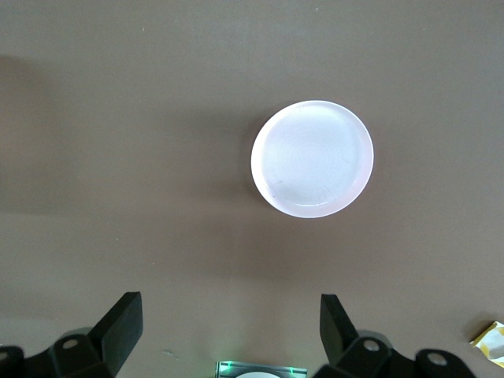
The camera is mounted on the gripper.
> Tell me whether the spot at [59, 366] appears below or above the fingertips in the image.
below
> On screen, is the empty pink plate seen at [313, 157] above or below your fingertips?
above
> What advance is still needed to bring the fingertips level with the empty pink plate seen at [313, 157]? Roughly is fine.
~32 cm
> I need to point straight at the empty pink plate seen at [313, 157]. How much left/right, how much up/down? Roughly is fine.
10 cm to the right, 7 cm up
